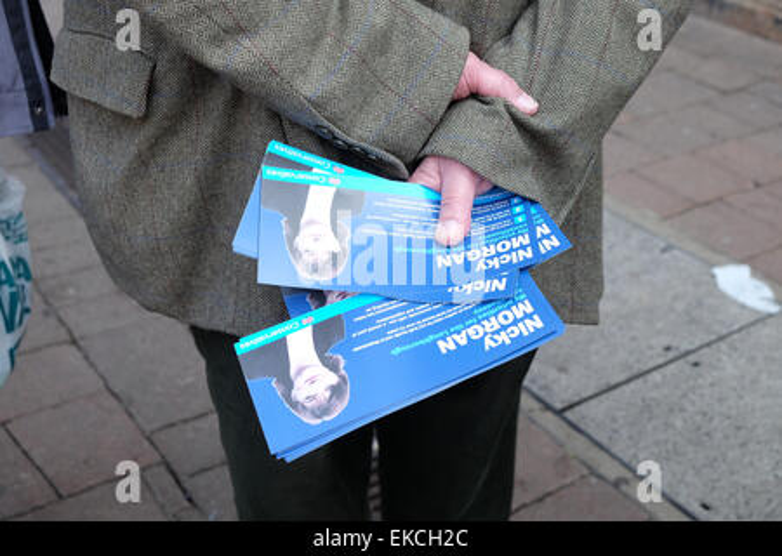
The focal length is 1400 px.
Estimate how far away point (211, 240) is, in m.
1.415
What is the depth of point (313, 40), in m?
1.259
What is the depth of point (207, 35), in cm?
123.5
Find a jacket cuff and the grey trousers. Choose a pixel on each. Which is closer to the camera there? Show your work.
Jacket cuff: pixel (513, 152), depth: about 132.2 cm
Grey trousers: pixel (410, 459), depth: about 163.6 cm
Comparison: 132.2 < 163.6
Closer: jacket cuff
